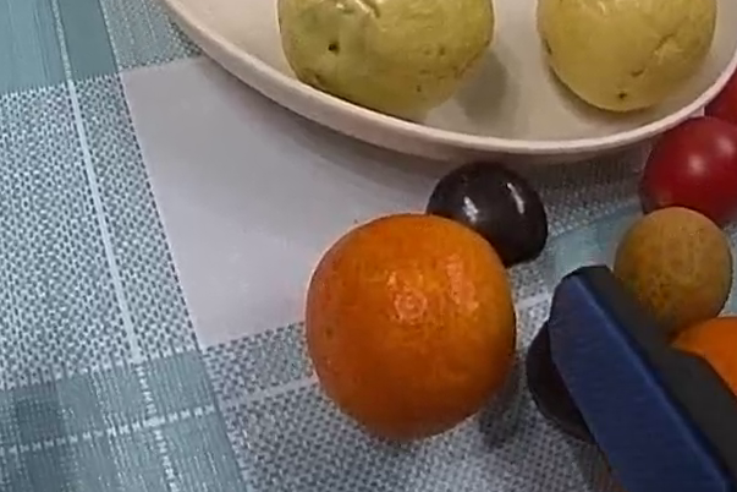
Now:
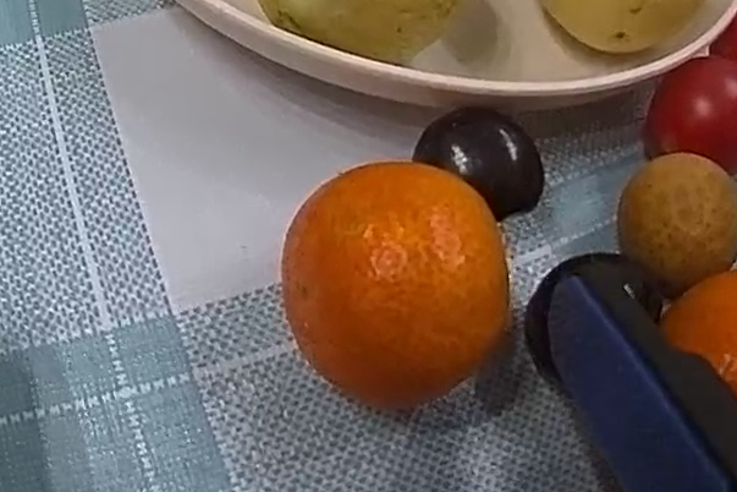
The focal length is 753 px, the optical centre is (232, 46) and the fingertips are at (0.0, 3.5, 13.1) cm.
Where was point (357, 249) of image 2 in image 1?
[381, 295]
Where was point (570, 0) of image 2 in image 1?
[575, 62]
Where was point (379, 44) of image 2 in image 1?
[399, 102]
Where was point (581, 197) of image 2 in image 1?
[580, 246]
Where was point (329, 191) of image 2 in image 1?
[352, 240]
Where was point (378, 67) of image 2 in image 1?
[396, 124]
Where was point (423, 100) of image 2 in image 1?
[437, 155]
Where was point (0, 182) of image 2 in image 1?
[34, 220]
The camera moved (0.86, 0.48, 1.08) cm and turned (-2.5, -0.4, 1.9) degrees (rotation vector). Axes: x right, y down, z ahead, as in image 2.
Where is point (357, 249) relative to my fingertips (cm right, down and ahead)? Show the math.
Match in image 1: (381, 295)
Lens distortion: too large to triangulate
Estimated depth ≈ 12.3 cm
Right of the camera = (x - centre x) × depth / focal length = (357 - 232) × 12.3 / 753 = 2.0 cm
Down from the camera = (y - centre y) × depth / focal length = (249 - 46) × 12.3 / 753 = 3.3 cm
Offset = (right, down, depth) - fingertips = (2.0, 3.3, 12.3) - (0.0, 3.5, 13.1) = (2.0, -0.2, -0.8) cm
If I closed now, would that point be between the fingertips? maybe
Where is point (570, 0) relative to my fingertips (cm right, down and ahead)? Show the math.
Match in image 1: (575, 62)
Lens distortion: too large to triangulate
Estimated depth ≈ 18.4 cm
Right of the camera ≈ 8.9 cm
Down from the camera ≈ -1.2 cm
Offset = (right, down, depth) - fingertips = (8.9, -1.2, 18.4) - (0.0, 3.5, 13.1) = (8.9, -4.7, 5.3) cm
If I closed now, would that point be between the fingertips? no
